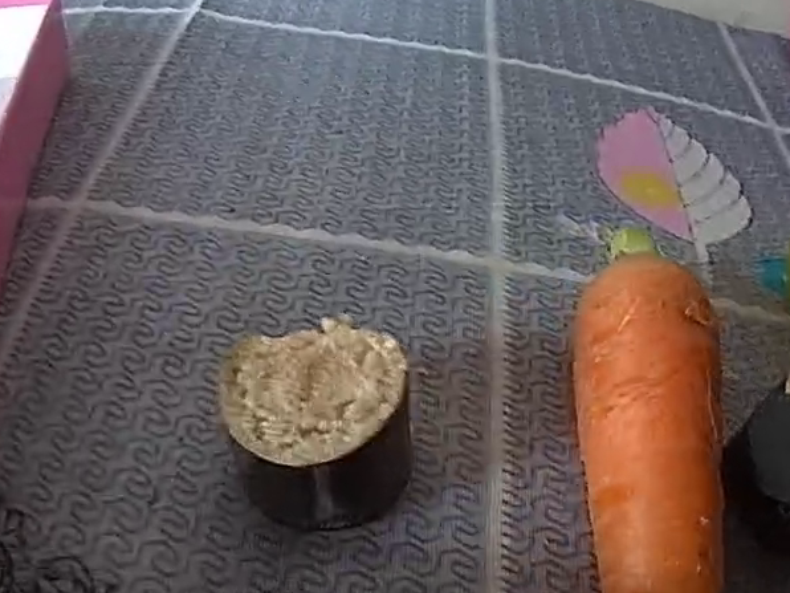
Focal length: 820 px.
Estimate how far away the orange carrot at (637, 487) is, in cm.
14.3
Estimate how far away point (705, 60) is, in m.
0.287
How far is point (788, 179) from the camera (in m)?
0.244
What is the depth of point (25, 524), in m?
0.132
